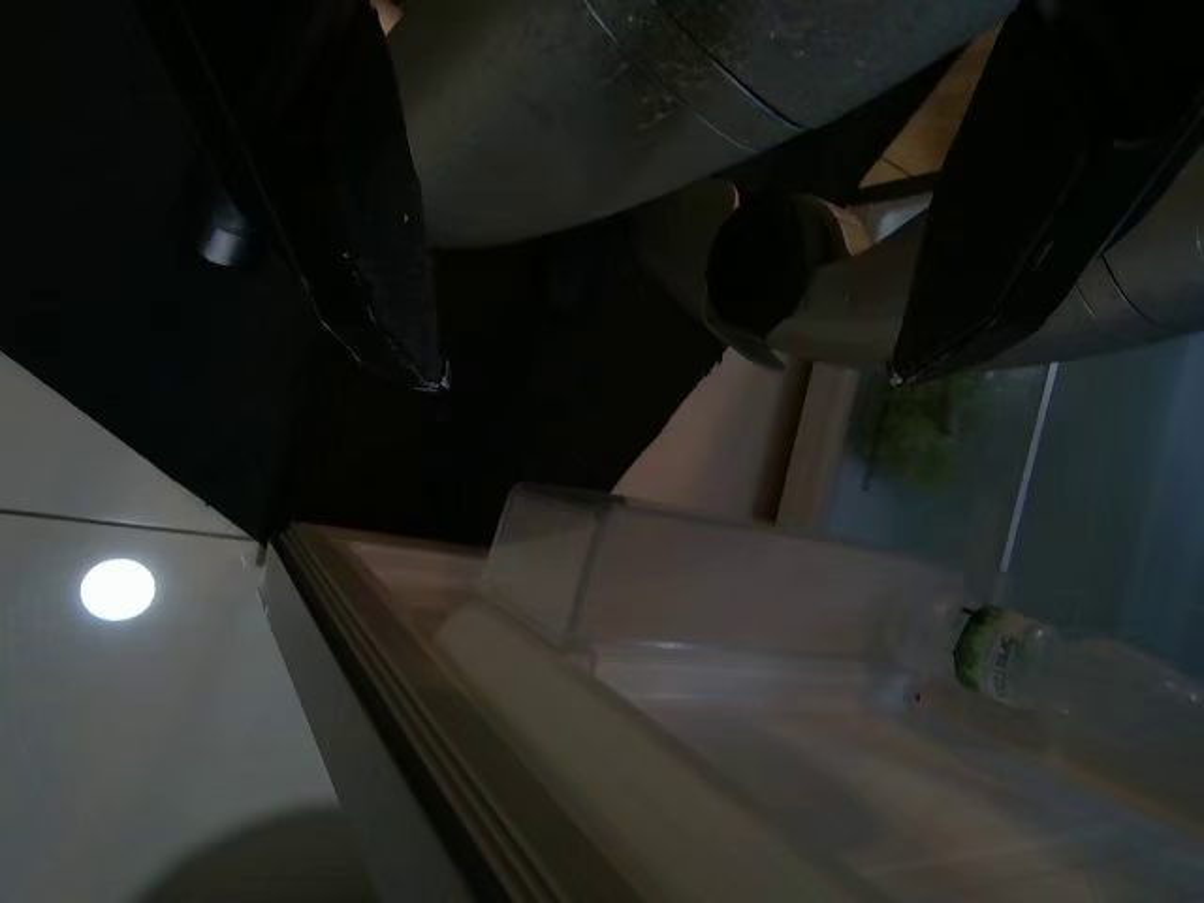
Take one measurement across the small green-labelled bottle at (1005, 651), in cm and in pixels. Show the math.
Physical size ≈ 5.7 cm
Opposite edges: (990, 698), (1019, 613)
Size in the image = √((1019 − 990)² + (698 − 613)²) = 90 px
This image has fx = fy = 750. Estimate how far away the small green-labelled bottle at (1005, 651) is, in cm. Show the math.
Distance = focal length × physical size / size in the image = 750 × 5.7 / 90 = 47.5 cm
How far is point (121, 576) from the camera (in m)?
0.642
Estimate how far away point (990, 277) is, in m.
0.088
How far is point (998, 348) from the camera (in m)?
0.095
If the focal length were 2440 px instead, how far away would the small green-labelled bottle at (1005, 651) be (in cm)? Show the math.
Distance = focal length × physical size / size in the image = 2440 × 5.7 / 90 = 154.5 cm
